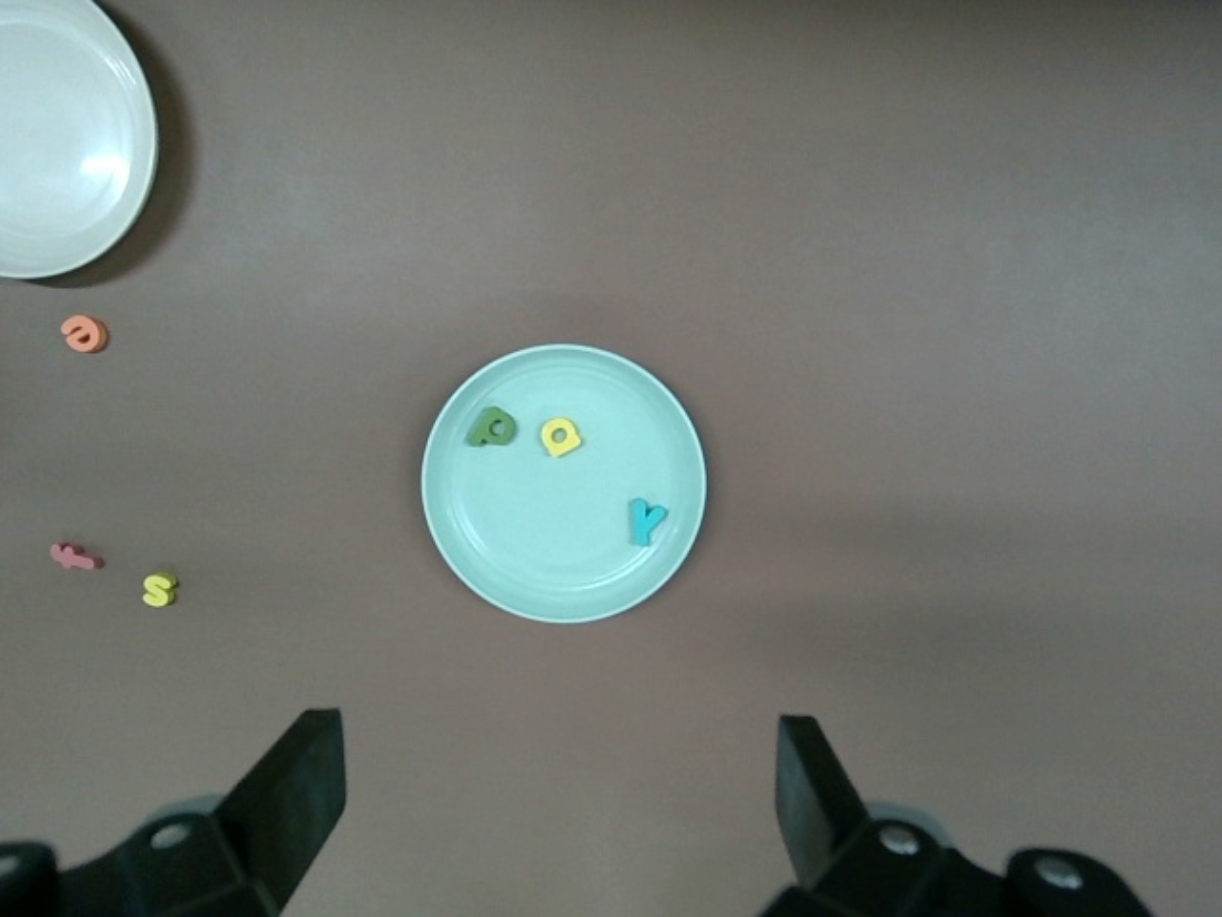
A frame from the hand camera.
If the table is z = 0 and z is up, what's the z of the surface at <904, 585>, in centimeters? about 0.0 cm
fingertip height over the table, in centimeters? about 38.2 cm
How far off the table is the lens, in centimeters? about 53.4 cm
